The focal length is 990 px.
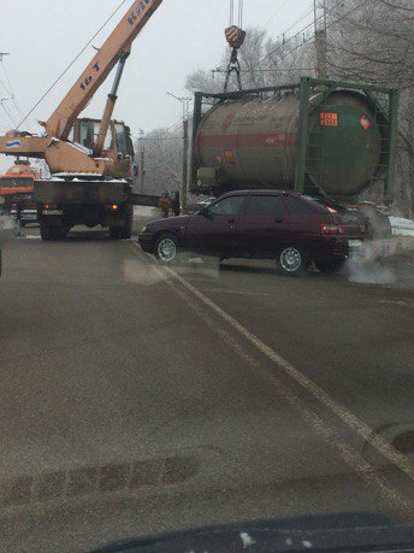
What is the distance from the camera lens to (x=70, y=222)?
26.3m

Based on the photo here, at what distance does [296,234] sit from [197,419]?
34.7ft

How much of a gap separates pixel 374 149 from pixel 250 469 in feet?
49.5

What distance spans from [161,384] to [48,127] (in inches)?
820

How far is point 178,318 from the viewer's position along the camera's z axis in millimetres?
11402

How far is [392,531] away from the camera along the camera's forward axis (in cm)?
283

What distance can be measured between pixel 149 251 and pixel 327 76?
53.4ft

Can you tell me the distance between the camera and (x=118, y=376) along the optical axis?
815 centimetres

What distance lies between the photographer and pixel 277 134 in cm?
1939

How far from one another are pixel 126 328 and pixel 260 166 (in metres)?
10.1

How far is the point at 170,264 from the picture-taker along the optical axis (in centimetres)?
1889

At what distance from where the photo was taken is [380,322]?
11245mm

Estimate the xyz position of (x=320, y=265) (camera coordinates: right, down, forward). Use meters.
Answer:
(2.05, -0.19, 17.79)

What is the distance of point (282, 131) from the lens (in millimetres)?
19178

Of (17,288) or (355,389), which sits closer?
(355,389)

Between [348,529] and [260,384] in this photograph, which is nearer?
[348,529]

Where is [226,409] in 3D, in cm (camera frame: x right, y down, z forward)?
(14, 92, 702)

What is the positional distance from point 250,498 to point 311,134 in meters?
14.5

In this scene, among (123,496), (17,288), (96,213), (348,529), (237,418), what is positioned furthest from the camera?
(96,213)

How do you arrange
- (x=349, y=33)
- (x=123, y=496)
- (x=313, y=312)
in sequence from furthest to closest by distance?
(x=349, y=33) > (x=313, y=312) > (x=123, y=496)

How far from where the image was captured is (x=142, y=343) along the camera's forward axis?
9667 mm

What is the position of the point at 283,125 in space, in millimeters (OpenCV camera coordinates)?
(1496, -2948, 19164)

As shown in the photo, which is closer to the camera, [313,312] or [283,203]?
[313,312]
